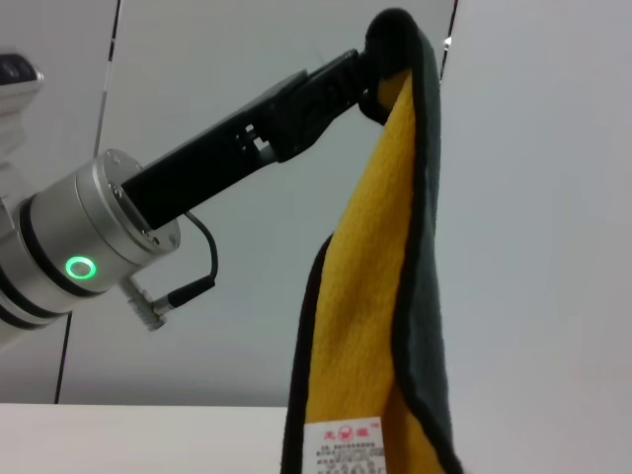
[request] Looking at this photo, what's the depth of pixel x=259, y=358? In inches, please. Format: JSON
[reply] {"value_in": 30.9}
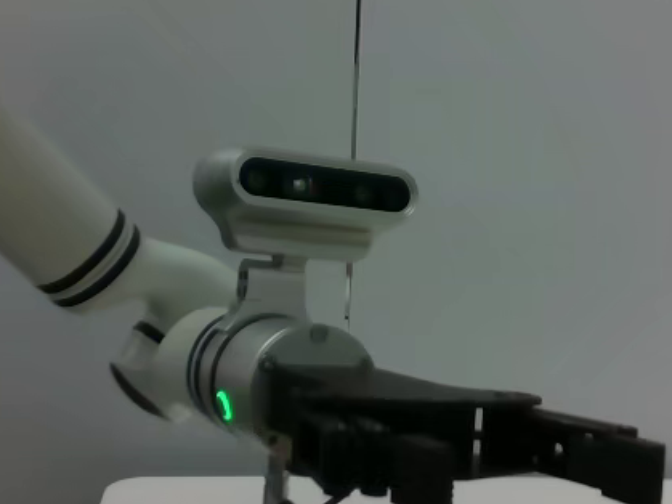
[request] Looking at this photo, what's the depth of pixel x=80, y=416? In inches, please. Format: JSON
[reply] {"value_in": 31.5}
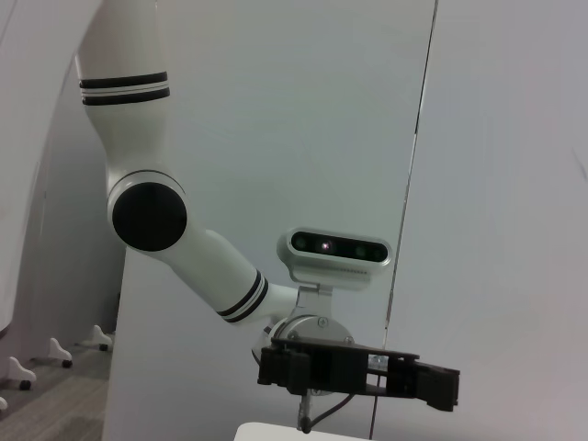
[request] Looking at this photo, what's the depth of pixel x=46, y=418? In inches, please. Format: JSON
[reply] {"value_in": 79.9}
